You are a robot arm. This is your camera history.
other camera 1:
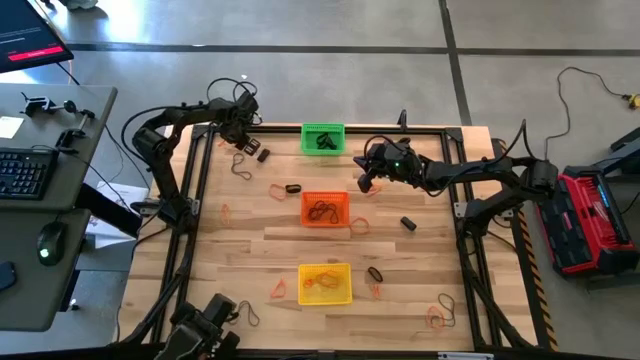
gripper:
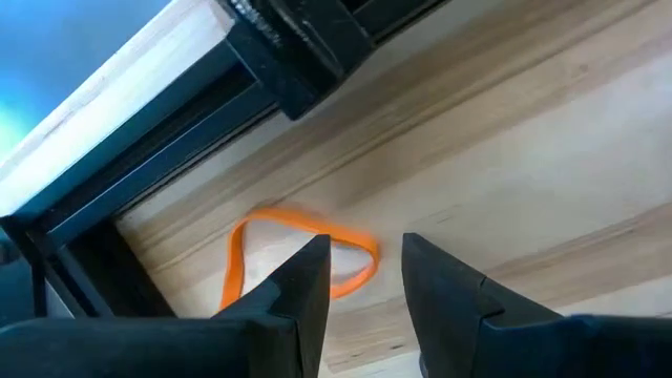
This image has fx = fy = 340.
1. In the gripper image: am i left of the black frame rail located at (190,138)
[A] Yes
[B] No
B
